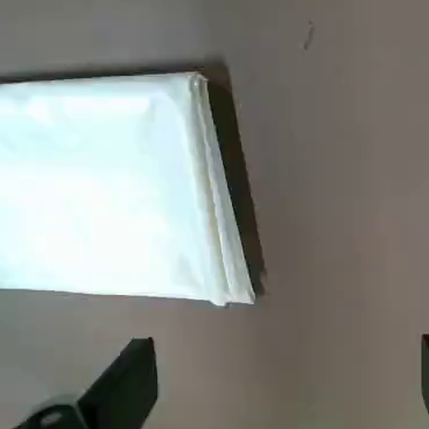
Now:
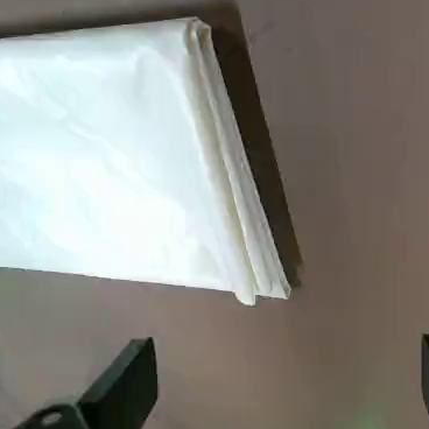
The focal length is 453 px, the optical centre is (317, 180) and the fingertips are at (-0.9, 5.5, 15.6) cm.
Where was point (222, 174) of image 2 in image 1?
[208, 198]
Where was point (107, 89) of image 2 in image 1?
[117, 126]
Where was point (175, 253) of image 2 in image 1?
[159, 268]
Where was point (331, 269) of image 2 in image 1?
[291, 278]
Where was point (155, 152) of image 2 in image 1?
[153, 179]
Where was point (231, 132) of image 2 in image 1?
[218, 163]
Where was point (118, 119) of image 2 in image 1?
[123, 151]
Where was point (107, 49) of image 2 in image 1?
[124, 94]
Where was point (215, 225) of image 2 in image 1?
[198, 242]
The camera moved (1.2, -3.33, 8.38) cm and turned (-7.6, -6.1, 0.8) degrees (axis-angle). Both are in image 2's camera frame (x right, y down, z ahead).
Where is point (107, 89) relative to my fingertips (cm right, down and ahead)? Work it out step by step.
Same point in image 1: (117, 126)
Lens distortion: small
Without the rotation = (117, 126) rotated by (7.6, 6.1, -0.8) degrees = (167, 70)
Parallax in x = 167 - 107 = 60 px
Pixels from centre = 167 - 317 = -150 px
Depth = (focal length * move right - pixels from centre * move ahead) / parallax = (453 * 1.2 - (-150) * 8.38) / 60 = (543.6 - (-1257)) / 60 = 1800.6 / 60 = 30.0 cm
Right of the camera = (x - centre x) * depth / focal length = (107 - 317) * 30.0 / 453 = -13.9 cm
Down from the camera = (y - centre y) * depth / focal length = (89 - 180) * 30.0 / 453 = -6.0 cm
Offset = (right, down, depth) - fingertips = (-13.9, -6.0, 30.0) - (-0.9, 5.5, 15.6) = (-13.0, -11.5, 14.4) cm
Between the fingers? no
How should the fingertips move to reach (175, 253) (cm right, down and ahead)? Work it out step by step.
Same point in image 1: (159, 268)
Lens distortion: small
Without the rotation = (159, 268) rotated by (7.6, 6.1, -0.8) degrees = (214, 207)
Parallax in y = 207 - 253 = -46 px
Pixels from centre = 207 - 180 = 27 px
Depth = (focal length * move down - pixels from centre * move ahead) / parallax = (453 * (-3.33) - 27 * 8.38) / (-46) = (-1508.49 - 226.26) / (-46) = -1734.75 / (-46) = 37.7 cm
Right of the camera = (x - centre x) * depth / focal length = (175 - 317) * 37.7 / 453 = -11.8 cm
Down from the camera = (y - centre y) * depth / focal length = (253 - 180) * 37.7 / 453 = 6.1 cm
Offset = (right, down, depth) - fingertips = (-11.8, 6.1, 37.7) - (-0.9, 5.5, 15.6) = (-10.9, 0.6, 22.1) cm
Between the fingers? no
